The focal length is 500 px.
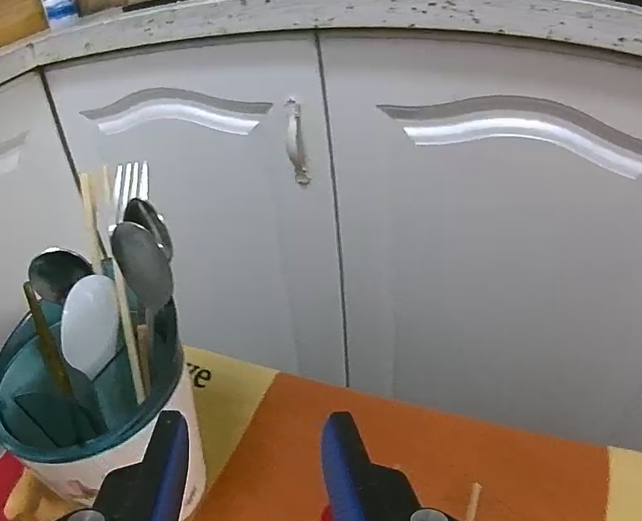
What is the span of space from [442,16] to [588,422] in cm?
58.0

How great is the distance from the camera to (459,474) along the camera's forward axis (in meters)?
0.302

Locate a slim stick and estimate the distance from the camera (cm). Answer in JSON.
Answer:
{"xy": [472, 505], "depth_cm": 27.7}

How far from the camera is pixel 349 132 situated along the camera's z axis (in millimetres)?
553

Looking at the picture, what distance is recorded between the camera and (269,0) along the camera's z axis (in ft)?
1.524

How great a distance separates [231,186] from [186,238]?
0.473 feet

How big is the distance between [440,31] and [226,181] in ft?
1.133

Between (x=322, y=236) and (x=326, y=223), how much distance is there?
0.022 meters

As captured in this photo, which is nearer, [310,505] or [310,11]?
[310,505]

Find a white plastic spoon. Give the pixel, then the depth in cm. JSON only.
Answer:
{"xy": [88, 324], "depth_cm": 25.4}

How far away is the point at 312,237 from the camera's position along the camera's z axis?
2.166 ft

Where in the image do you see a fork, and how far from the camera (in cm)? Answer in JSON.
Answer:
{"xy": [129, 186], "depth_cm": 26.3}

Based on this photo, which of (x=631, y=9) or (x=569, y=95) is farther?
(x=569, y=95)

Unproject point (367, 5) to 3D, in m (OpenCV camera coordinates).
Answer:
(0.051, -0.243, 0.436)

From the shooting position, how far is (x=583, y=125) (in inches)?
17.46

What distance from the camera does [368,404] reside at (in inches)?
14.07

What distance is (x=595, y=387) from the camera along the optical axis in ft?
1.992

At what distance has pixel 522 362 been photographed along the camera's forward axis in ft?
2.084

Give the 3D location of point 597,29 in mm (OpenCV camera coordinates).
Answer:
(252, -206, 365)
